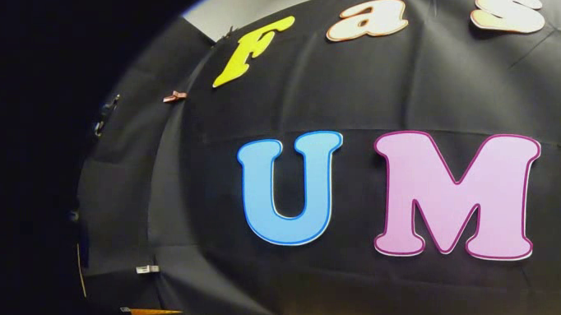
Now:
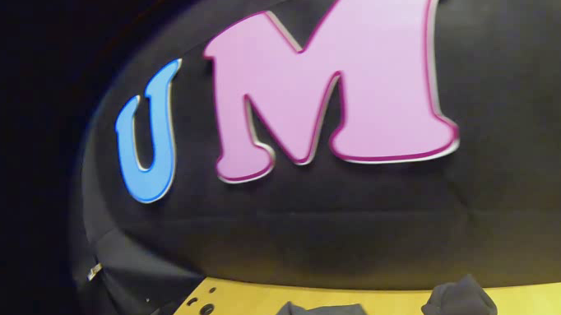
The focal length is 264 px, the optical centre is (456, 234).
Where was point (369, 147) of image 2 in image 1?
[487, 250]
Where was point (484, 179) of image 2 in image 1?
[543, 271]
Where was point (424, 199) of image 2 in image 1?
[508, 281]
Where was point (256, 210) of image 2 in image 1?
[388, 274]
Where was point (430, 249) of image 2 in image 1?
[502, 314]
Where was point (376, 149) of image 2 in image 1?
[490, 251]
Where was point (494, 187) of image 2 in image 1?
[547, 275]
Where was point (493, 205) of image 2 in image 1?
[545, 286]
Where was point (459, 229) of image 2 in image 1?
[523, 301]
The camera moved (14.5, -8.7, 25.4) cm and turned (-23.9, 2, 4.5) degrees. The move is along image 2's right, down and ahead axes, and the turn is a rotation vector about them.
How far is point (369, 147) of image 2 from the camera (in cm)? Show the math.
Same point in image 1: (487, 250)
Lens distortion: too large to triangulate
Depth ≈ 28.8 cm
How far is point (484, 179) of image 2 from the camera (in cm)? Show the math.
Same point in image 1: (543, 271)
Lens distortion: too large to triangulate
Depth ≈ 33.1 cm
